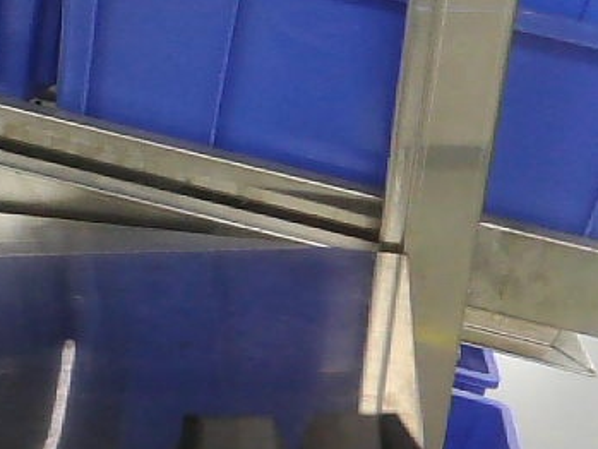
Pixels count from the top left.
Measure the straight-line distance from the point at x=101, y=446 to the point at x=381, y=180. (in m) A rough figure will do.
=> 0.31 metres
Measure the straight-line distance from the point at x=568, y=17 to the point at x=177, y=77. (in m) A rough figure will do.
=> 0.27 metres
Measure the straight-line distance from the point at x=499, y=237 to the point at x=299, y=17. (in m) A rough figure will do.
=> 0.22 metres
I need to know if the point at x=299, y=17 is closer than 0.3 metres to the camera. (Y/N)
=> N
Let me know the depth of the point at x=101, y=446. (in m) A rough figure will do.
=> 0.35 metres
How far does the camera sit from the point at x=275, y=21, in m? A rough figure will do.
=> 0.58 metres
